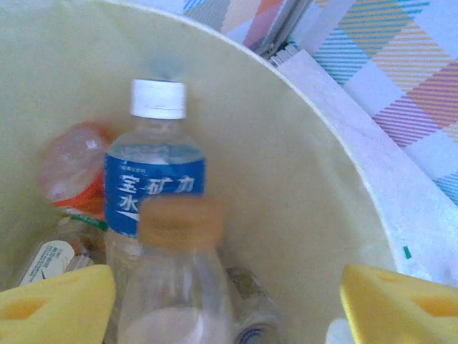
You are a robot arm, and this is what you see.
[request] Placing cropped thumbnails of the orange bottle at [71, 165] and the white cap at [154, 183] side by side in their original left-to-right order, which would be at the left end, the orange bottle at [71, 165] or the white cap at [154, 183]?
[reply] the orange bottle
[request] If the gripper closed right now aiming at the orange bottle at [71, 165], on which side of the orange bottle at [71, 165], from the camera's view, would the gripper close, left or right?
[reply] right
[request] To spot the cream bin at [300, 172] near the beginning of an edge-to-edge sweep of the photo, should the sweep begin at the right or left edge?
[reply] right
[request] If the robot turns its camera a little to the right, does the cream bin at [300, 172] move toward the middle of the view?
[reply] yes
